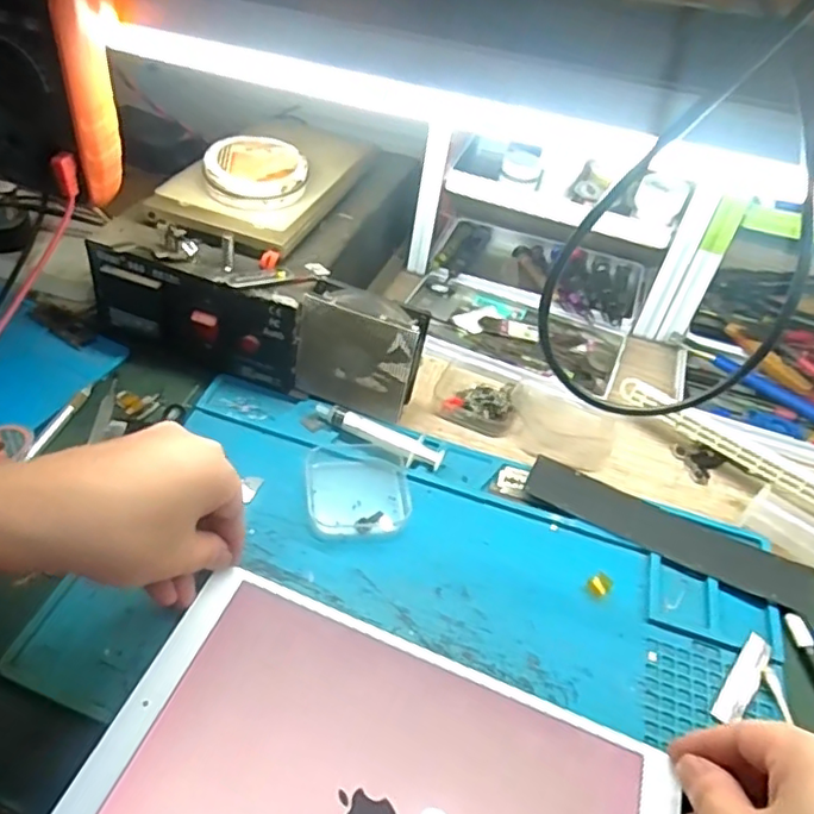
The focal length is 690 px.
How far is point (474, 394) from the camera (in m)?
0.502
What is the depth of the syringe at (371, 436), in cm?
46.2
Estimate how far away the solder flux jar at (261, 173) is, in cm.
50.2
